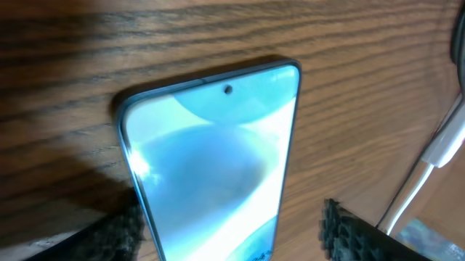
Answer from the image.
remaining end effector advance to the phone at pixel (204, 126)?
0.007m
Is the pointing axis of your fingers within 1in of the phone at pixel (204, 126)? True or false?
false
